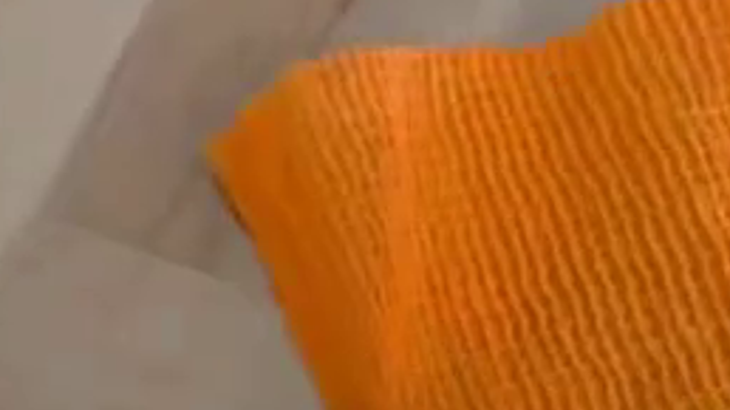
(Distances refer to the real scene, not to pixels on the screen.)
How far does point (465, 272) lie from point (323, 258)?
0.056ft

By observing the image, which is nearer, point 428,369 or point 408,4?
point 428,369

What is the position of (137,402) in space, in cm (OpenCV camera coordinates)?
(-2.6, 2.3, 10.2)

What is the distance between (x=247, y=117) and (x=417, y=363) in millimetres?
38

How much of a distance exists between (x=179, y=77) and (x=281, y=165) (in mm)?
21

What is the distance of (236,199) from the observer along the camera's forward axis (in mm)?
115

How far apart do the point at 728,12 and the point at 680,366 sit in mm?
49

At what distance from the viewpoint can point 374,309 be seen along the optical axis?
0.350 ft

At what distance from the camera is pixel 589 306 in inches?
4.32

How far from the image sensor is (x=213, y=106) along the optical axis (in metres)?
0.122

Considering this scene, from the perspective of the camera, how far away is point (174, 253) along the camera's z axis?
0.111m

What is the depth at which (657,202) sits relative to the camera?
0.379ft

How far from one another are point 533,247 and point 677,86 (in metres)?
0.029

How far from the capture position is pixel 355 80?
11.7 centimetres

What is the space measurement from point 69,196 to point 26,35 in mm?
26

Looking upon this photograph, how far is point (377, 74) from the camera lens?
4.68 inches

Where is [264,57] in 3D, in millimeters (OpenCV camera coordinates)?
(-14, -19, 126)

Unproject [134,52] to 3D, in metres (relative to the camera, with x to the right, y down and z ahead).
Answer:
(-0.031, -0.020, 0.125)

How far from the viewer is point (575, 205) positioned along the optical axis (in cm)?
11.6

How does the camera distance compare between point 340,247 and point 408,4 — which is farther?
point 408,4
